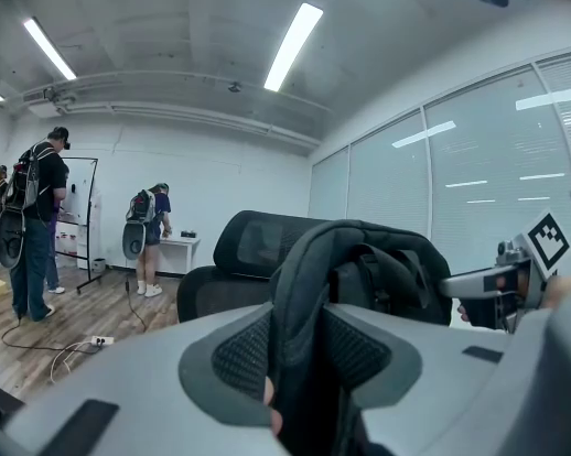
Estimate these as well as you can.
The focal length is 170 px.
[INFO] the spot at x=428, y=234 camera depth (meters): 1.06
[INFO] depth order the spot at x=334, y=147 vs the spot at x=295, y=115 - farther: spot at x=295, y=115
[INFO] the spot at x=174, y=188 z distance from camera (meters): 2.55
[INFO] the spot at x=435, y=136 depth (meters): 0.98
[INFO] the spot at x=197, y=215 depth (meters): 2.69
